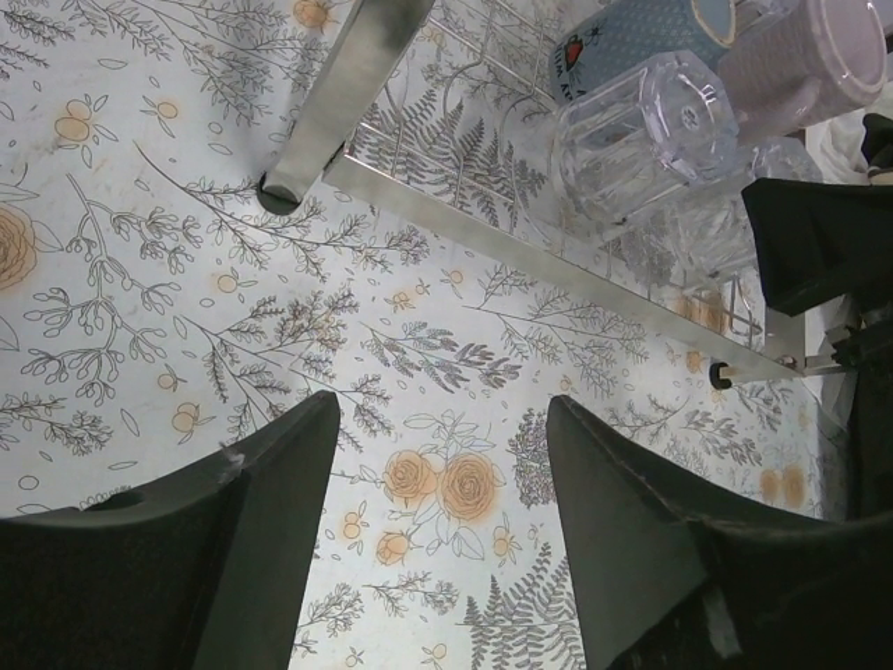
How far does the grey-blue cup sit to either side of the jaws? right 101 millimetres
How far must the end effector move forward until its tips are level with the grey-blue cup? roughly 229 millimetres
